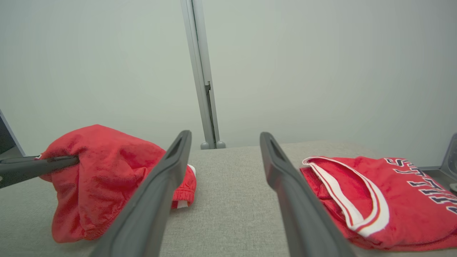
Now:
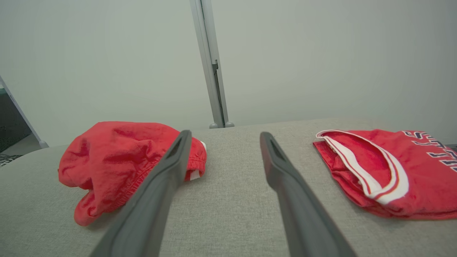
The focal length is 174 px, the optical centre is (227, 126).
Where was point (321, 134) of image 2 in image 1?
[307, 160]
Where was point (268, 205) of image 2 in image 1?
[254, 235]
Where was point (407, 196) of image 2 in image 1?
[387, 228]
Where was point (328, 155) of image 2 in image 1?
[314, 182]
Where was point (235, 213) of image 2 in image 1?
[221, 244]
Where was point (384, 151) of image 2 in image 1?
[366, 180]
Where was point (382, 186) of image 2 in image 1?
[364, 217]
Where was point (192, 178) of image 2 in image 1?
[179, 206]
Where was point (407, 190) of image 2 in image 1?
[387, 222]
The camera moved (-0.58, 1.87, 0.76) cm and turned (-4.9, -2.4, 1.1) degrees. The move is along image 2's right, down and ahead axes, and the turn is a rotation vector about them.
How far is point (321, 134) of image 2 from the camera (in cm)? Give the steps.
Same point in image 1: (307, 160)
Lens distortion: small
With the camera's turn undone = (307, 160) rotated by (4.9, 2.4, -1.1) degrees = (315, 144)
Parallax in y = 144 - 134 = 10 px
Pixels from centre = 144 - 126 = 18 px
Depth = (focal length * move down - pixels from centre * move ahead) / parallax = (174 * 1.87 - 18 * 0.76) / 10 = (325.38 - 13.68) / 10 = 311.7 / 10 = 31.2 cm
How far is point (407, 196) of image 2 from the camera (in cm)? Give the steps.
Same point in image 1: (387, 228)
Lens distortion: too large to triangulate
Depth by eye: about 17.5 cm
